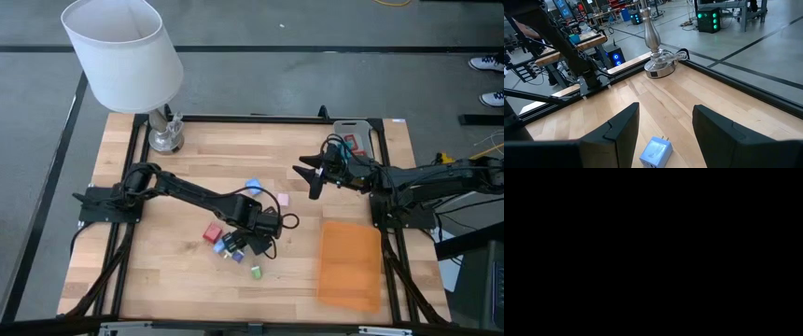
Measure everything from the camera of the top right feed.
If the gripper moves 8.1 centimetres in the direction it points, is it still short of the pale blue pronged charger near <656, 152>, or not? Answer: yes
